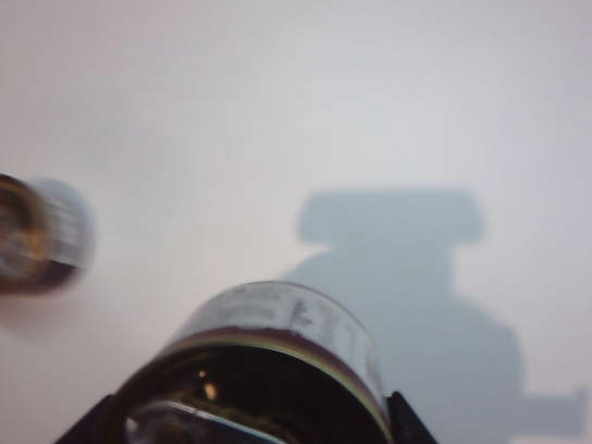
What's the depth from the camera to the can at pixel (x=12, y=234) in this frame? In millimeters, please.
219mm
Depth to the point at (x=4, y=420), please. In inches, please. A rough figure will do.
10in
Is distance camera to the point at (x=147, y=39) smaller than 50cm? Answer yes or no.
yes
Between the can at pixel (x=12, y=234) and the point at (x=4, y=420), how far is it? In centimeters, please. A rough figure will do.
10cm
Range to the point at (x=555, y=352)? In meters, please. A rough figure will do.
0.22m
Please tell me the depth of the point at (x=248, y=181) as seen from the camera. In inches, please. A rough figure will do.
10in
